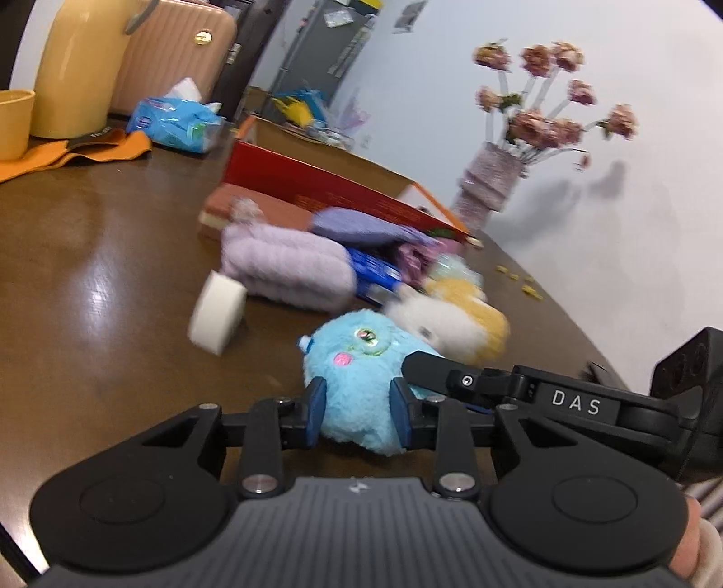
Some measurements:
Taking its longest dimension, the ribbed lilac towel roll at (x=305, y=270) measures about 103 mm.
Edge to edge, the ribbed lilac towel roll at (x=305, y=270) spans 56 mm.
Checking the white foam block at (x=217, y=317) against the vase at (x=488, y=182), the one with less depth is the white foam block.
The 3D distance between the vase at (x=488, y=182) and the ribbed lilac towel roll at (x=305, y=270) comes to 683 mm.
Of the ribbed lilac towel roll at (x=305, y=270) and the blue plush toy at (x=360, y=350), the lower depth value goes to the blue plush toy.
